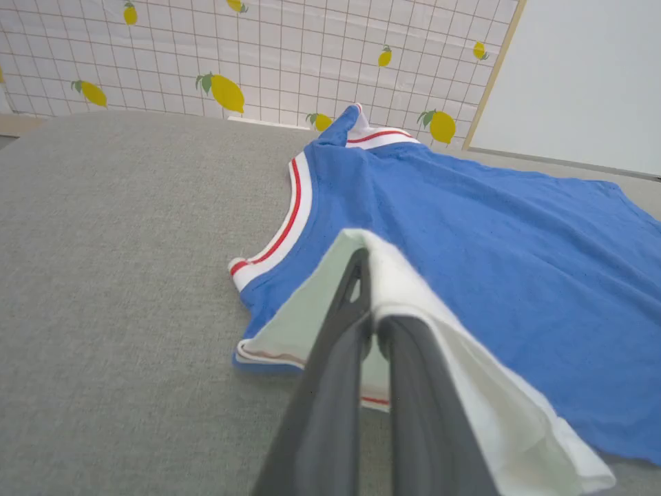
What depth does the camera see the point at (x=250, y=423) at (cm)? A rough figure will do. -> Roughly 18 centimetres.
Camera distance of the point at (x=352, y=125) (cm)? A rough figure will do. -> Roughly 33 centimetres.
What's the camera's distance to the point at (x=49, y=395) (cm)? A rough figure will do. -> Roughly 18 centimetres.
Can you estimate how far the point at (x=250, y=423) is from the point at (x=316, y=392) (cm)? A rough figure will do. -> Roughly 14 centimetres.
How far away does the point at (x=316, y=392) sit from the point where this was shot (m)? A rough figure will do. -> Roughly 0.06 metres.
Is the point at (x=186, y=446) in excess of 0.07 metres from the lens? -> Yes.
